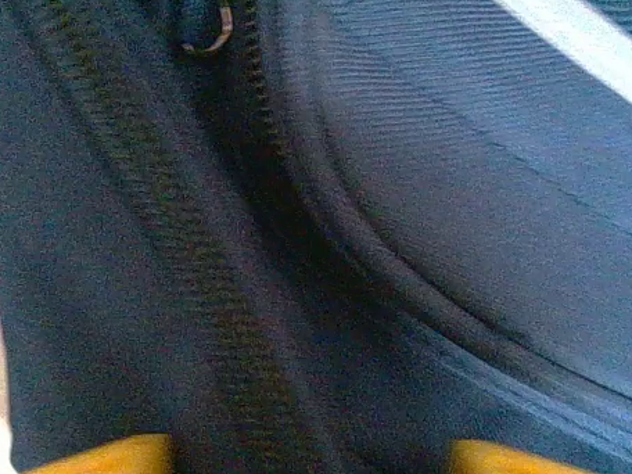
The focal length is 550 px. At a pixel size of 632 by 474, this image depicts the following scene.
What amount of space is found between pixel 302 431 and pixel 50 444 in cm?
5.6

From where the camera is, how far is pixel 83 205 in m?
0.088

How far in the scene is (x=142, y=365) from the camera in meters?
0.089

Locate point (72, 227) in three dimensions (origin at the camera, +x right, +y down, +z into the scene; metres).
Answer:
(-0.040, -0.001, 0.090)

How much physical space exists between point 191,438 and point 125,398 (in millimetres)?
15

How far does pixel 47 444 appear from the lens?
0.101m

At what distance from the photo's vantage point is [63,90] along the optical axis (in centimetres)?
8.2

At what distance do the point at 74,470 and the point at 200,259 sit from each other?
35mm

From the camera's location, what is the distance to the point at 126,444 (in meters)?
0.084

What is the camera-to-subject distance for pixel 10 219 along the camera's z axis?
0.311 ft

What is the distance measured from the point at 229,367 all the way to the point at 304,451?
1.6cm

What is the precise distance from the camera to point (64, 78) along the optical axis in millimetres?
81

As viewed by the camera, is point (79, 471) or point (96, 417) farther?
point (96, 417)

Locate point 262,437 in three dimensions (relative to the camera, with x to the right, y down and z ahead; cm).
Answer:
(-0.8, 2.9, 7.7)

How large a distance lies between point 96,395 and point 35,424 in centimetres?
1.8

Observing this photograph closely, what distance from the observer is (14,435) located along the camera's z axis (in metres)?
0.104

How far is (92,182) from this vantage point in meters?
0.085

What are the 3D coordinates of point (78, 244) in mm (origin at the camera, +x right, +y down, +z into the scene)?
(-40, 1, 90)
